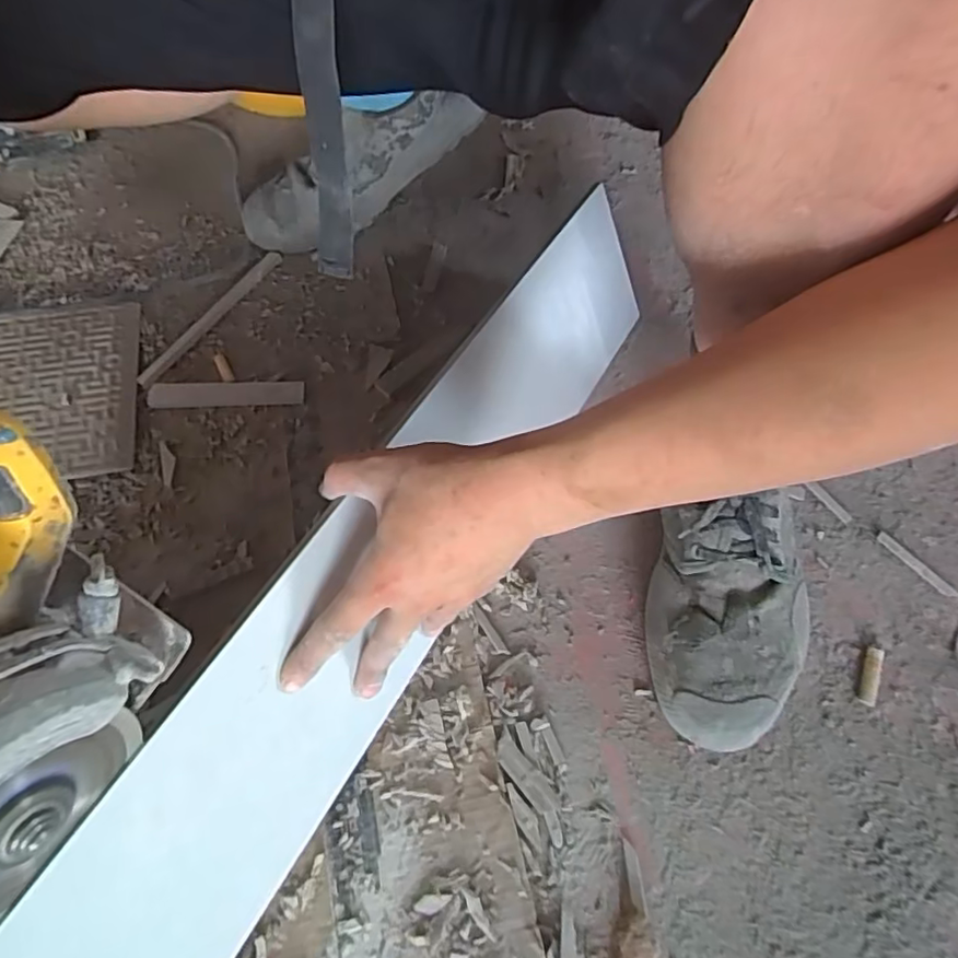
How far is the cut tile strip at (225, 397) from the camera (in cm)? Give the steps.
Edge pixels: (146, 396), (304, 393)
True size: about 12.9 cm
Size in the image = sqrt((304 - 146)^2 + (396 - 393)^2) = 158 px
Focal length: about 640 px
Distance = focal length * true size / size in the image = 640 * 12.9 / 158 = 52.3 cm
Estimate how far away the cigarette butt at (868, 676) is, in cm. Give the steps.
Edge pixels: (876, 646), (864, 706)
True size: about 4.0 cm
Size in the image = sqrt((876 - 864)^2 + (706 - 646)^2) = 61 px
Distance = focal length * true size / size in the image = 640 * 4.0 / 61 = 42.0 cm
